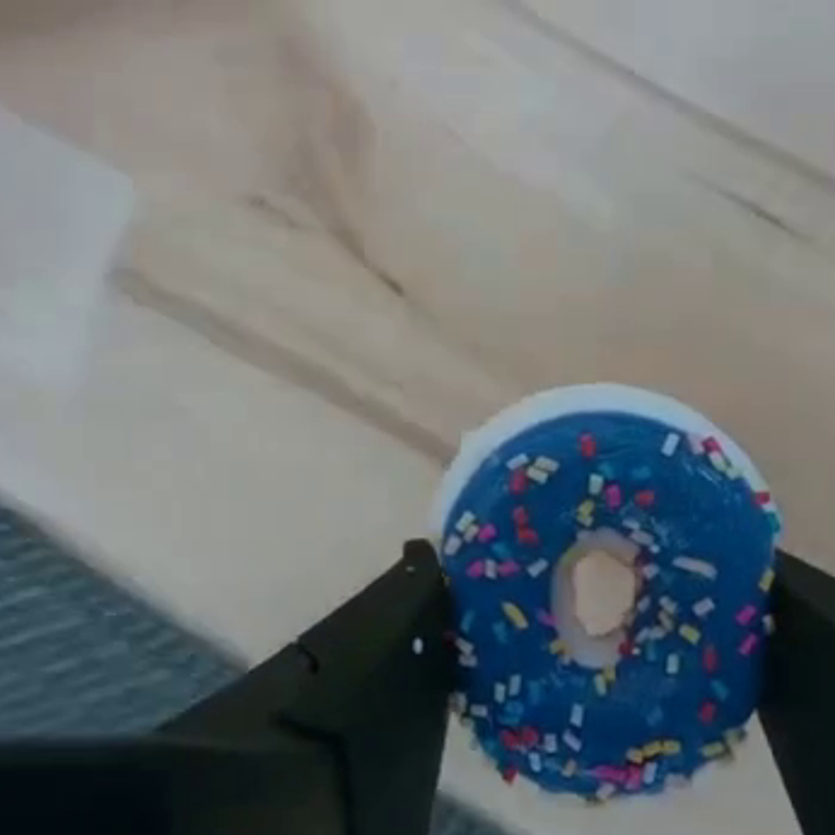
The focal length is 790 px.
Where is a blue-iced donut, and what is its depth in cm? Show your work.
Position in the image: (597, 469)
Opposite edges: (591, 385), (636, 790)
Size in pixels = √((636 − 591)² + (790 − 385)²) = 407 px
Physical size ≈ 4.8 cm
Distance = focal length × physical size / size in pixels = 790 × 4.8 / 407 = 9.3 cm
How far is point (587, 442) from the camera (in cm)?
9.0
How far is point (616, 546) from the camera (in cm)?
9.0
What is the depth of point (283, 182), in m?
0.131
